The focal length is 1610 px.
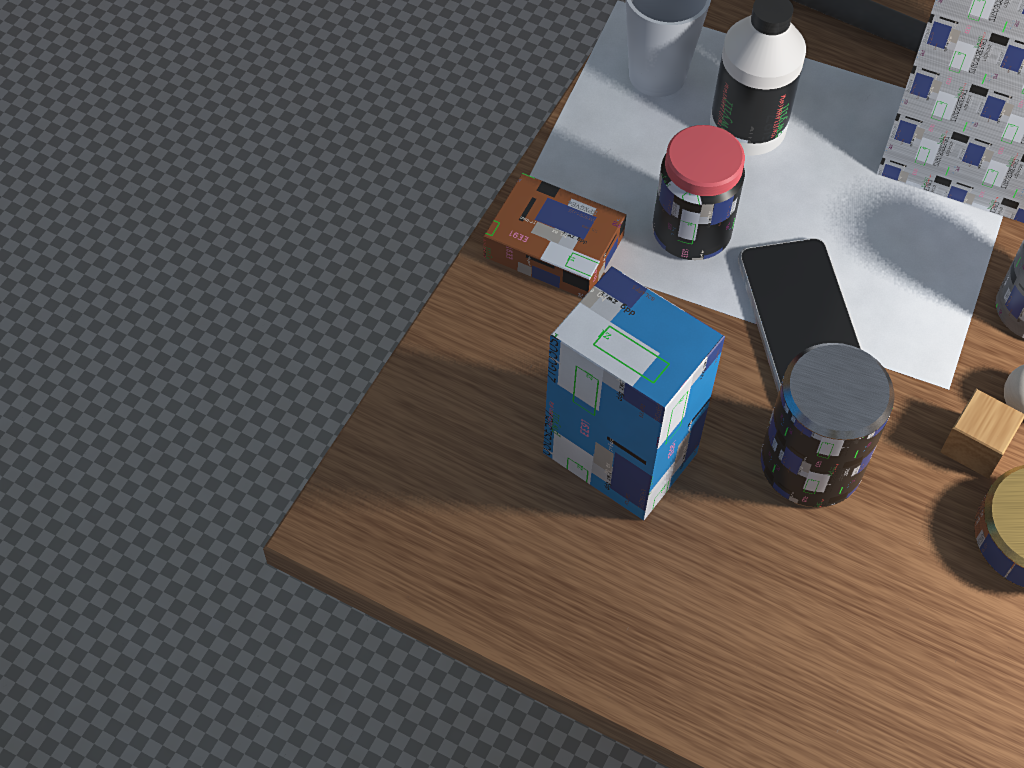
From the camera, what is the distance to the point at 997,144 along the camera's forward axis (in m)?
1.212

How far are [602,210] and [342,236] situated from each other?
0.898 meters

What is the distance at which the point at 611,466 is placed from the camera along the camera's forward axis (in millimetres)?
1107

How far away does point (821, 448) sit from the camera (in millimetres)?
1067

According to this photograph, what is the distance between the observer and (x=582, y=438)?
1104mm

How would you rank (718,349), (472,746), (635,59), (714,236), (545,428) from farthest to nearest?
(472,746) → (635,59) → (714,236) → (545,428) → (718,349)

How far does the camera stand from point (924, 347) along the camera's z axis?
1213 mm

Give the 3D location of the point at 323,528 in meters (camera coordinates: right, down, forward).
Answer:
(-0.132, 0.101, 1.132)

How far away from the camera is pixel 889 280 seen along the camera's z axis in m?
1.243

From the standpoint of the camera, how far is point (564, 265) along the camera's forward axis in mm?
1211

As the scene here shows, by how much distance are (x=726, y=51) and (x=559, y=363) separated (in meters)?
0.333

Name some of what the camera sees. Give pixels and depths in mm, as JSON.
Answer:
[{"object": "block", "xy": [982, 433], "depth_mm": 1132}, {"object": "can", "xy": [826, 424], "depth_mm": 1053}]

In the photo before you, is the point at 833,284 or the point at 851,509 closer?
the point at 851,509

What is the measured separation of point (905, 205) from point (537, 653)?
0.478m

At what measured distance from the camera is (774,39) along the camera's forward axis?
3.965 feet

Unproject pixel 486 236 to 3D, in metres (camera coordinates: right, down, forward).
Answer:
(-0.019, -0.112, 1.224)

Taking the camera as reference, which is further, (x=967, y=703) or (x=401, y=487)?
(x=401, y=487)

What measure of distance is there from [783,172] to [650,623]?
0.405 m
